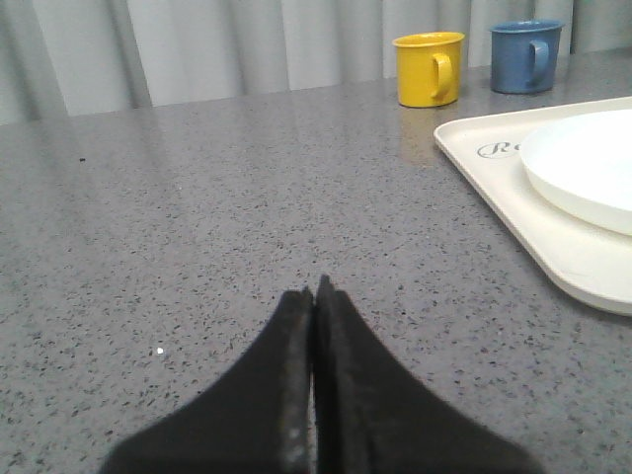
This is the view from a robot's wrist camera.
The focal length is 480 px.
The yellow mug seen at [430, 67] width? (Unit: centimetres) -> roughly 6.8 centimetres
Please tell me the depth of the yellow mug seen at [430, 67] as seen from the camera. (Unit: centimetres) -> roughly 52.0 centimetres
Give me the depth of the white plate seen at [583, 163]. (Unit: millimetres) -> roughly 354 millimetres
